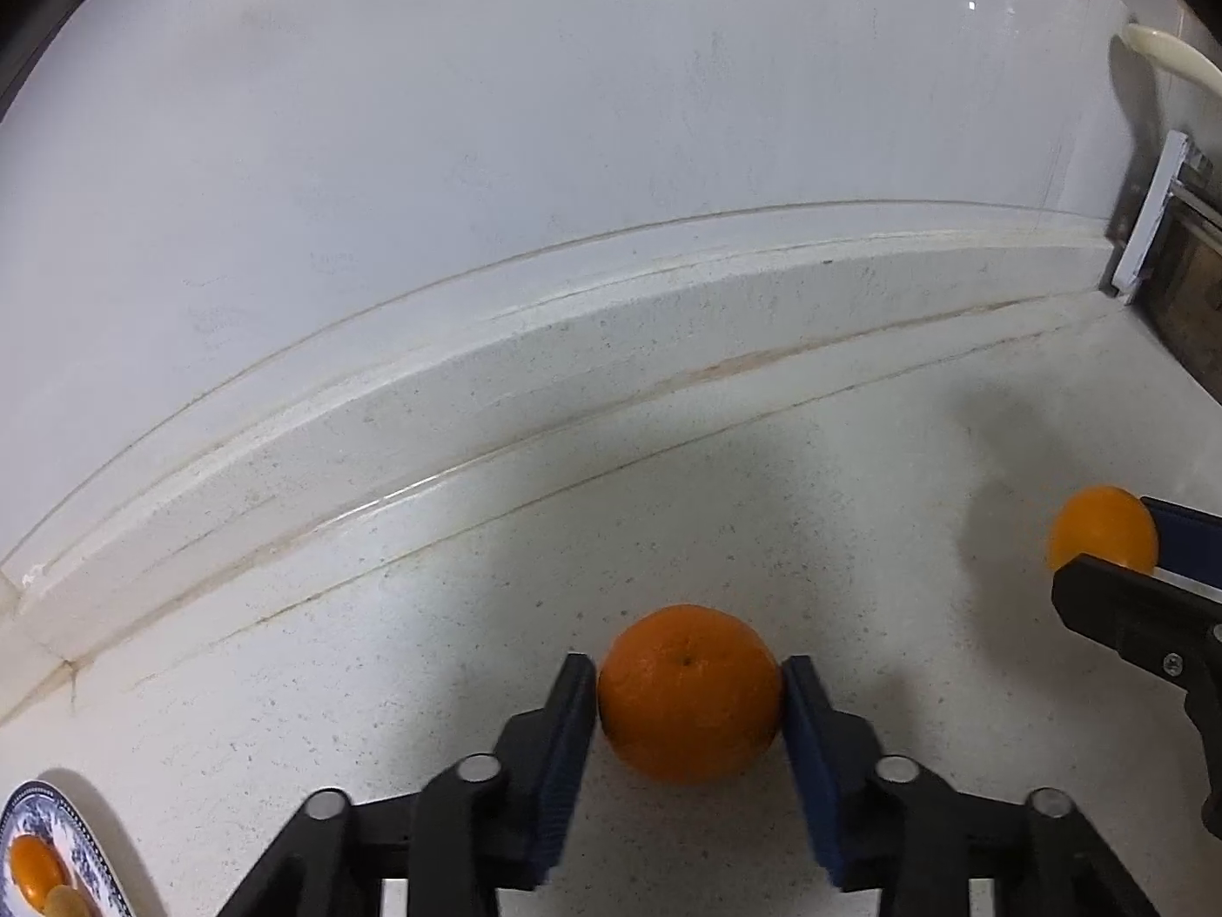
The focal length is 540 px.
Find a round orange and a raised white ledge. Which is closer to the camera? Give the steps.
Round orange: at (690, 692), depth ≈ 9.8 cm
Raised white ledge: at (605, 376), depth ≈ 18.0 cm
Compare the depths: 9.8 < 18.0
Closer: round orange
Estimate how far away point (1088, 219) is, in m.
0.261
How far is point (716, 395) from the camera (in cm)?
19.8
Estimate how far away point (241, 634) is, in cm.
13.5
